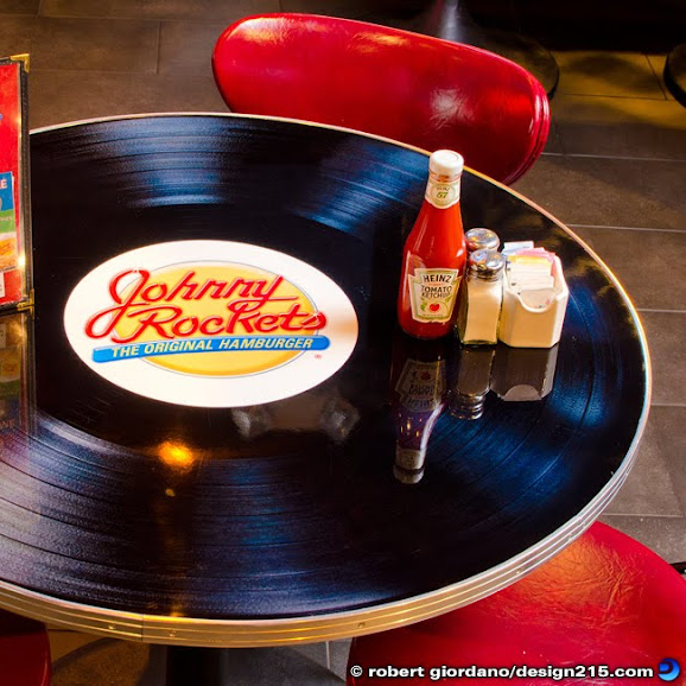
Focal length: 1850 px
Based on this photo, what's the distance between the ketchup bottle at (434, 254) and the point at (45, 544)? approximately 49.6 cm
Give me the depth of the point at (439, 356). approximately 188.3 cm
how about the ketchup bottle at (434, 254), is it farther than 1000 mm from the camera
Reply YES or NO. YES
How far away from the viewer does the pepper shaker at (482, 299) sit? approximately 185.9 cm
